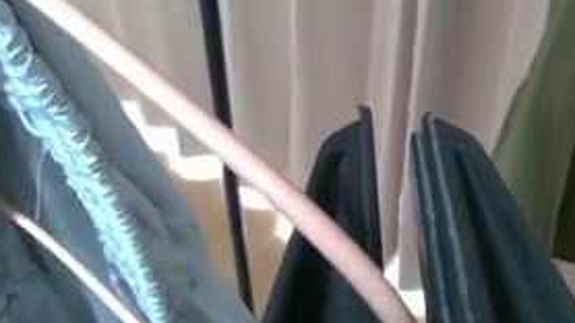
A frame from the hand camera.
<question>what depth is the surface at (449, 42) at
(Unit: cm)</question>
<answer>The camera is 92cm from the surface at (449, 42).</answer>
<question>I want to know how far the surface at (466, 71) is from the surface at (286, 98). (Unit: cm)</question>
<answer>About 38cm, straight-line.</answer>
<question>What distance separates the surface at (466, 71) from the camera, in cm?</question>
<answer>Somewhere near 93cm.</answer>
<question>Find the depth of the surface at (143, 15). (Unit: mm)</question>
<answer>Roughly 1282mm.</answer>
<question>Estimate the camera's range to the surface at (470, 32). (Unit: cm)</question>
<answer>89cm or so.</answer>
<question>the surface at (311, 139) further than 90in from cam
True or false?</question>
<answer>False.</answer>
